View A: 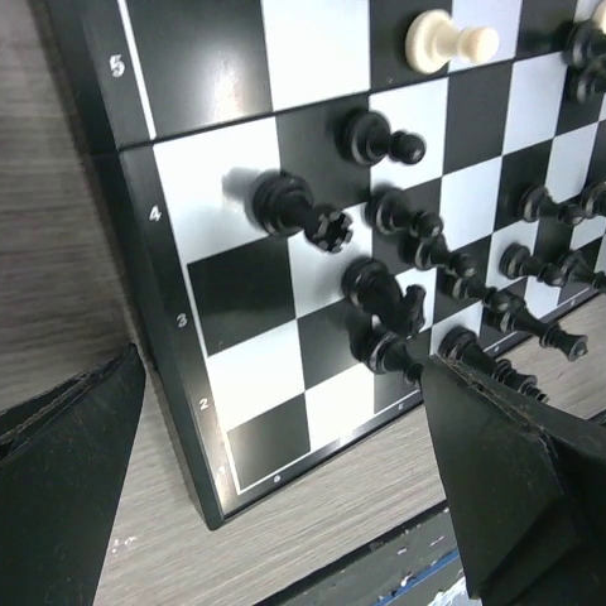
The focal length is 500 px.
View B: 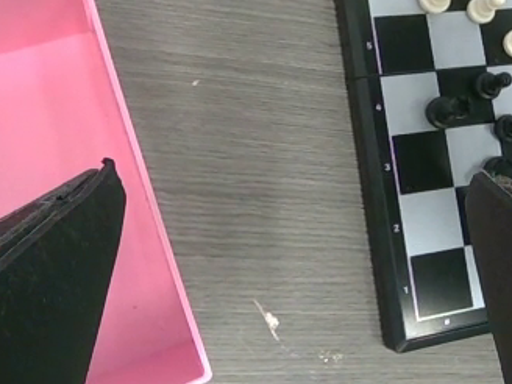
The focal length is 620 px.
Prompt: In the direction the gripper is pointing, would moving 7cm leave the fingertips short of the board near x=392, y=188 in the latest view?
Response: Yes.

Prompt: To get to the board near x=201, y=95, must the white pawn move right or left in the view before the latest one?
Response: Left.

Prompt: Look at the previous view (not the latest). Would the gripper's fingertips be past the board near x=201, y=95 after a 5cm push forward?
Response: Yes.

